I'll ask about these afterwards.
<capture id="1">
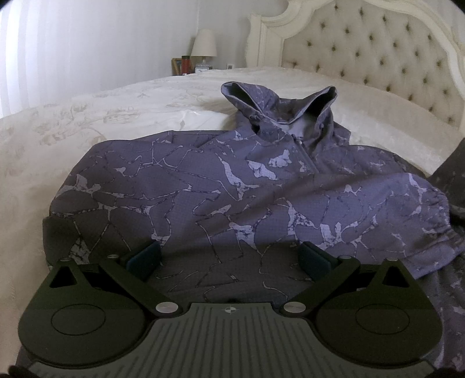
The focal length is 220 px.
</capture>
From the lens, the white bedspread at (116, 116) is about 13.2 in away.
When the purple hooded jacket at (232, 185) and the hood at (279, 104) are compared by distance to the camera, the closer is the purple hooded jacket.
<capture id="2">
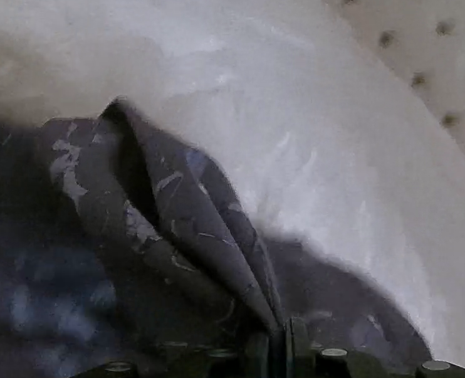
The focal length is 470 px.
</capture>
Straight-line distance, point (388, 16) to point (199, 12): 28.3 in.
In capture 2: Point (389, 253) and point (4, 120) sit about 21.6 in from each other.
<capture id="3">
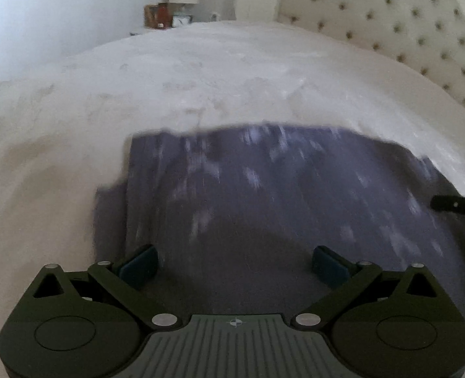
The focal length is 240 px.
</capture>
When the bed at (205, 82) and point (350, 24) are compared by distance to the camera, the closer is the bed at (205, 82).
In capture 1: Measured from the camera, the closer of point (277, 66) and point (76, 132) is point (76, 132).
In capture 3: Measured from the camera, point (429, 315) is 1.9 in away.
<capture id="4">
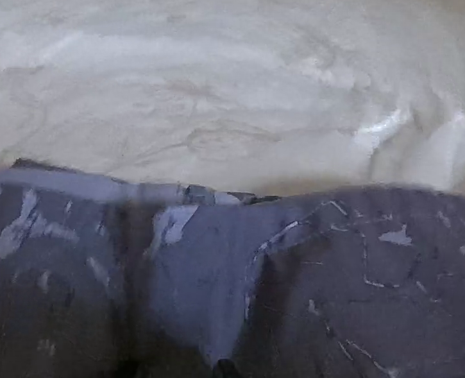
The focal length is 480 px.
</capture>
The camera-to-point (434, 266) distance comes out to 6.6 in.
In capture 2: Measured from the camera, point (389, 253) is 25.9 in away.
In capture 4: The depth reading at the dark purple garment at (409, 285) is 6.2 in.
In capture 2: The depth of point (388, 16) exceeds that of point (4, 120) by 34.2 in.
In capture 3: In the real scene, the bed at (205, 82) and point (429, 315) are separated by 16.6 in, point to point.
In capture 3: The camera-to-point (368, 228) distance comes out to 6.5 in.
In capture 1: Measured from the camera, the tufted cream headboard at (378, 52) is 30.4 in away.
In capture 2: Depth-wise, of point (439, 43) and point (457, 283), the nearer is point (457, 283).
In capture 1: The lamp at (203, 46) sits 51.5 in from the camera.
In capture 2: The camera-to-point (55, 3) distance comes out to 15.9 in.
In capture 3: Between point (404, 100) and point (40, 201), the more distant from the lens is point (404, 100).
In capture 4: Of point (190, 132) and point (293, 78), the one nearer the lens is point (190, 132).
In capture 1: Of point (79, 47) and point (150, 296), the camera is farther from point (79, 47).
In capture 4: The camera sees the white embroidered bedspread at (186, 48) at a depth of 14.6 in.
